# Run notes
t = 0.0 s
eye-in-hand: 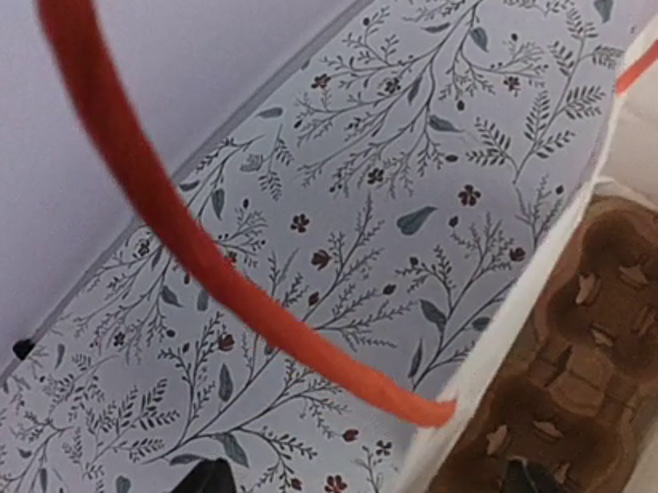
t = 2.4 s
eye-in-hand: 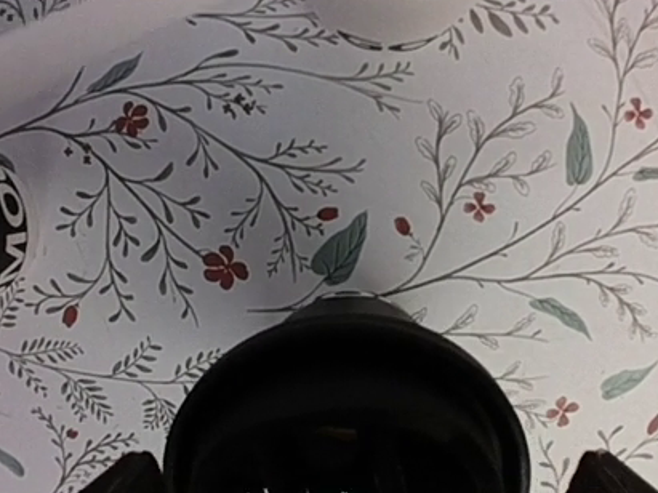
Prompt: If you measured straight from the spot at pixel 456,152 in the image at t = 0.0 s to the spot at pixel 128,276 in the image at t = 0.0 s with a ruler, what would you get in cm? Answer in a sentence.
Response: A straight line from the spot at pixel 456,152 in the image at t = 0.0 s to the spot at pixel 128,276 in the image at t = 0.0 s would be 33.3cm long.

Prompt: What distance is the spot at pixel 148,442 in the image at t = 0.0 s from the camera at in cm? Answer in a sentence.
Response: The distance from the camera to the spot at pixel 148,442 in the image at t = 0.0 s is 44.3cm.

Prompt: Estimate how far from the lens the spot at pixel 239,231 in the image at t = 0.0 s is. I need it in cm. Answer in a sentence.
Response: The range from the camera to the spot at pixel 239,231 in the image at t = 0.0 s is 48.0cm.

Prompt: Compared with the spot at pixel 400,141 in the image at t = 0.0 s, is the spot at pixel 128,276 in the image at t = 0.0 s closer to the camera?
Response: No

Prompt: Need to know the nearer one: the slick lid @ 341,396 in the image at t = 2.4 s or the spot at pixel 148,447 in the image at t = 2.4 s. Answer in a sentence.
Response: When the slick lid @ 341,396 in the image at t = 2.4 s and the spot at pixel 148,447 in the image at t = 2.4 s are compared by distance to the camera, the closer is the slick lid @ 341,396 in the image at t = 2.4 s.

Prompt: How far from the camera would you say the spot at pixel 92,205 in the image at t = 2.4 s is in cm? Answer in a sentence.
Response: The z-distance from the camera to the spot at pixel 92,205 in the image at t = 2.4 s is 22.8cm.

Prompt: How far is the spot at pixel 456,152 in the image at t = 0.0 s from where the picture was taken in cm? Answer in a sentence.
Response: The range from the camera to the spot at pixel 456,152 in the image at t = 0.0 s is 41.7cm.

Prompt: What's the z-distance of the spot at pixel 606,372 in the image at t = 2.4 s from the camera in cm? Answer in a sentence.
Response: The z-distance from the camera to the spot at pixel 606,372 in the image at t = 2.4 s is 22.5cm.

